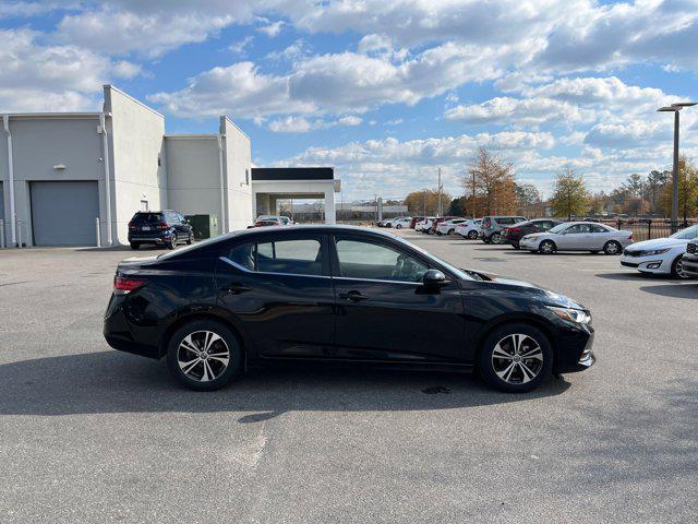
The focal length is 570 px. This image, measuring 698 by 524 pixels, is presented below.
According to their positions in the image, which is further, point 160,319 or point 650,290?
point 650,290

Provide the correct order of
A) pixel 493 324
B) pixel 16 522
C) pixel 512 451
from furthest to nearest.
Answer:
1. pixel 493 324
2. pixel 512 451
3. pixel 16 522

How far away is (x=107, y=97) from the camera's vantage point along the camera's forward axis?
27.3 meters

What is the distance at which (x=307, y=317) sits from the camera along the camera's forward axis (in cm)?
515

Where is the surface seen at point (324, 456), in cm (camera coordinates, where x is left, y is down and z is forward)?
(17, 133, 389)

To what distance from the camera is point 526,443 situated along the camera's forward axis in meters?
4.12

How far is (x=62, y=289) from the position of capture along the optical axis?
1229 cm

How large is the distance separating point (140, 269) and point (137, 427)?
1606 mm

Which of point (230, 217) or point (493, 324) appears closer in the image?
point (493, 324)

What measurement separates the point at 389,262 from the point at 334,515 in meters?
2.62

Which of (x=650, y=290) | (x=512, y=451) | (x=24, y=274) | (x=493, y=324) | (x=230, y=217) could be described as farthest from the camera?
(x=230, y=217)

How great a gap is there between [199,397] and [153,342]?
688 millimetres

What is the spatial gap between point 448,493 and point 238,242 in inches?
119

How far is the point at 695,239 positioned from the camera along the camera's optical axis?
516 inches

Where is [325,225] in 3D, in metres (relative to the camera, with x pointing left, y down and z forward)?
(0.23, -0.35, 5.48)

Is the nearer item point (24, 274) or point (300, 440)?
point (300, 440)

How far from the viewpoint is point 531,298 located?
5188 millimetres

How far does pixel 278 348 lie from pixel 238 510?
2.10 metres

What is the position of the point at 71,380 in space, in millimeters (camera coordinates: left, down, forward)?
(2741, 1168, 5629)

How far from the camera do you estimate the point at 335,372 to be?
5875 mm

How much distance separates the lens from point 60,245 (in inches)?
1116

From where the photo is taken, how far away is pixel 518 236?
2777 cm

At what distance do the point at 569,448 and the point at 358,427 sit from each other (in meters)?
1.54
